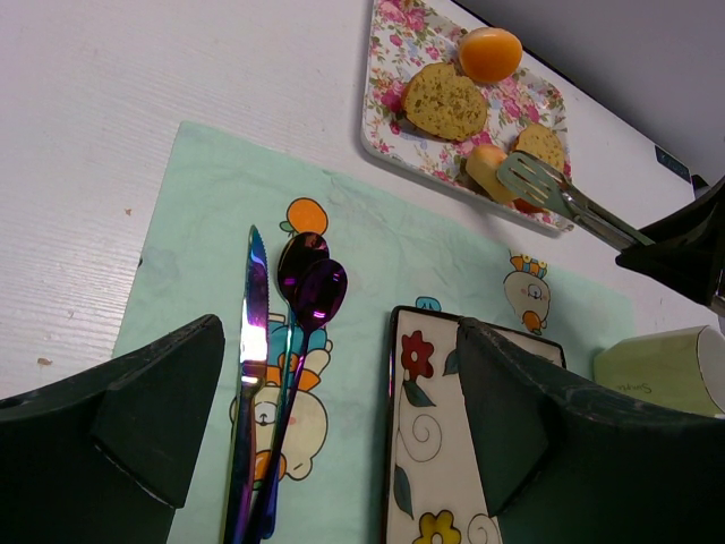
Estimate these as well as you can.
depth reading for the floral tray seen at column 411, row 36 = 47.8 centimetres
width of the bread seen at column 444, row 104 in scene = 6.5 centimetres
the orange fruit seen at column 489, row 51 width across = 7.1 centimetres
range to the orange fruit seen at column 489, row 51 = 47.7 centimetres
